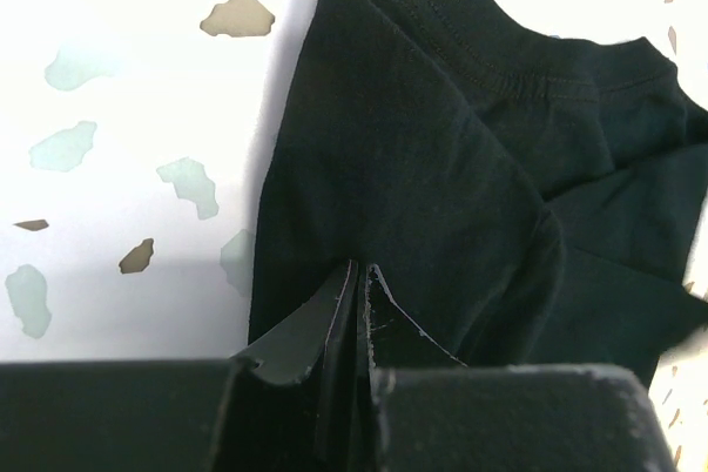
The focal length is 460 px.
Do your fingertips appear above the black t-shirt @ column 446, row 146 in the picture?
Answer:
No
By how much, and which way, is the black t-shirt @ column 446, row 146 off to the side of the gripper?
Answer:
30 mm to the right
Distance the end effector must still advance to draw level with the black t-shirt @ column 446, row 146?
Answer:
Approx. 35 mm
